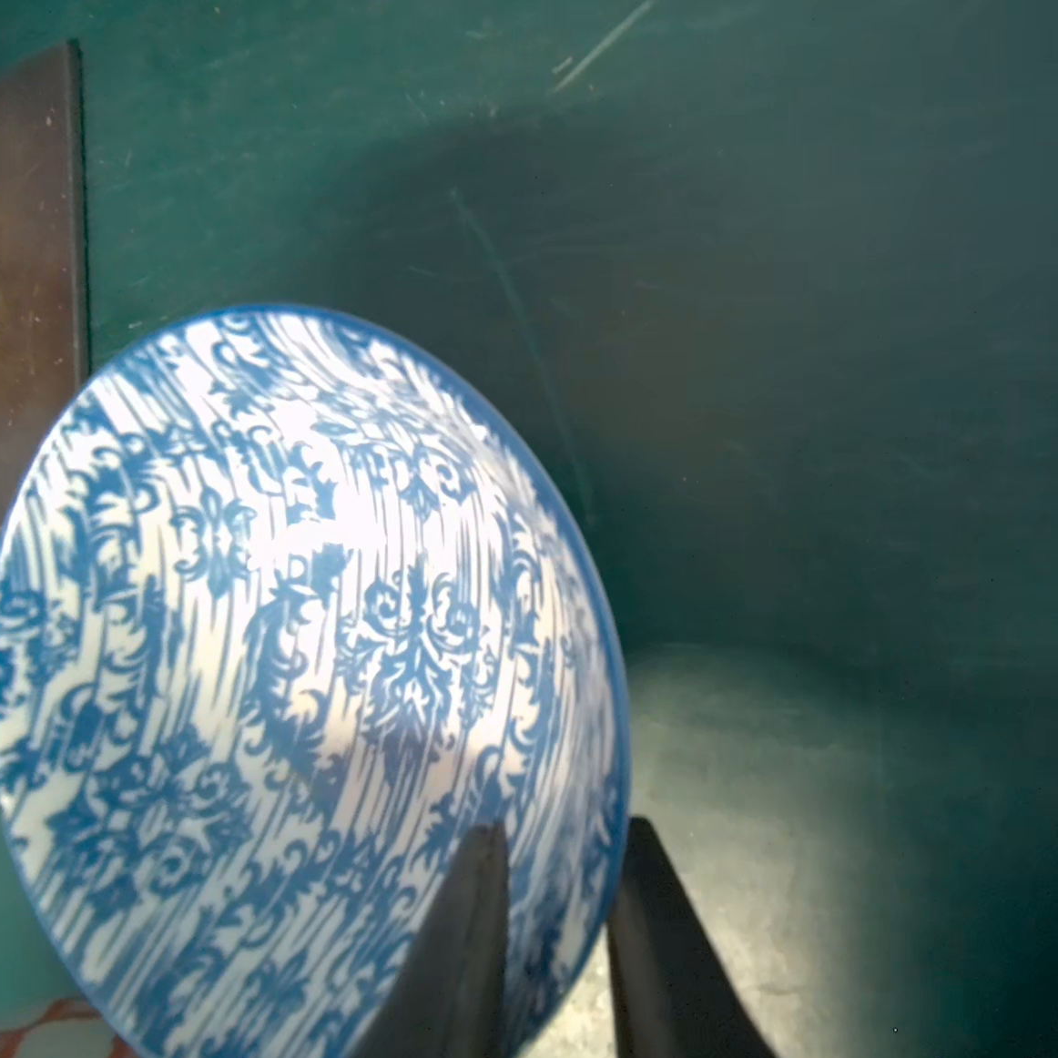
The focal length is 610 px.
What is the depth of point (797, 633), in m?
0.124
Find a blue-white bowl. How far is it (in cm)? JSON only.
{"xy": [300, 650], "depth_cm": 13.8}
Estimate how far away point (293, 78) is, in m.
0.168
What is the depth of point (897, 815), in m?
0.117
